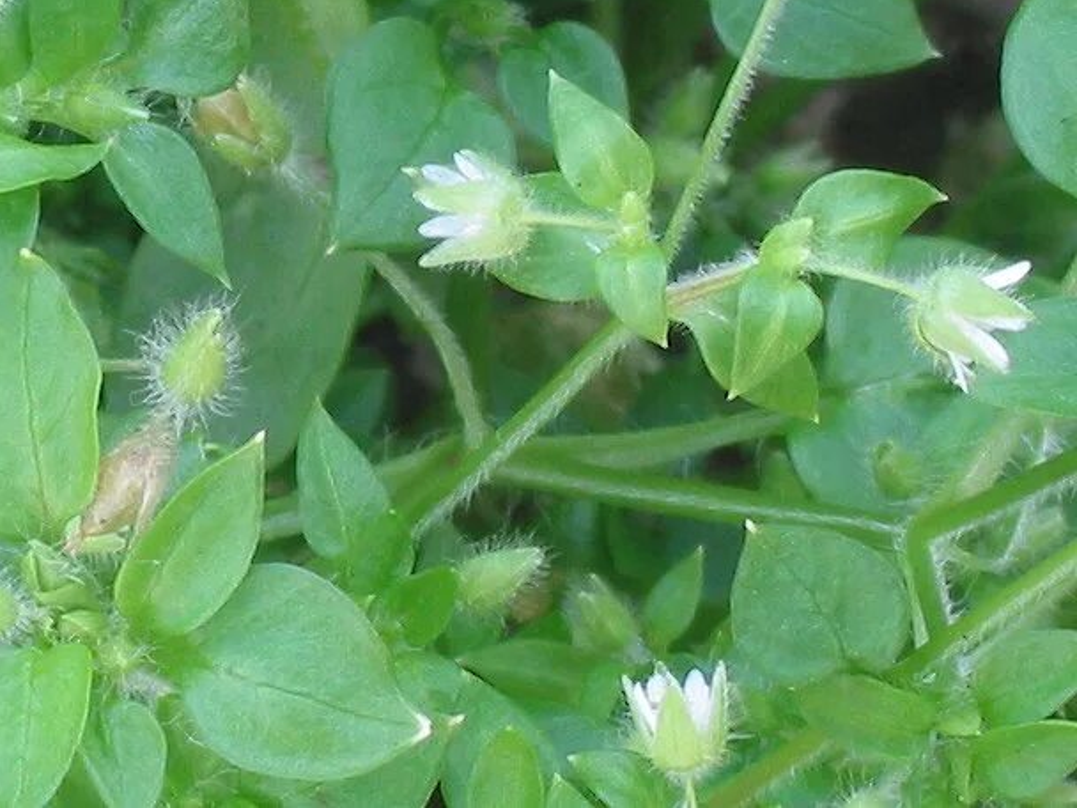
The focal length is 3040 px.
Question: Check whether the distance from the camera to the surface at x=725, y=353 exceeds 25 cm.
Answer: no

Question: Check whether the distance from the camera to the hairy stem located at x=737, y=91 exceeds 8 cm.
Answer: yes

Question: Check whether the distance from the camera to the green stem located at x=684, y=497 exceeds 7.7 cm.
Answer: yes

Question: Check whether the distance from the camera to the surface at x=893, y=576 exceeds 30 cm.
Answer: no

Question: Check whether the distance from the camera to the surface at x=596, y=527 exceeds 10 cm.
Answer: yes

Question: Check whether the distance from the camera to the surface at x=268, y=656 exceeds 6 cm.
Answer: yes

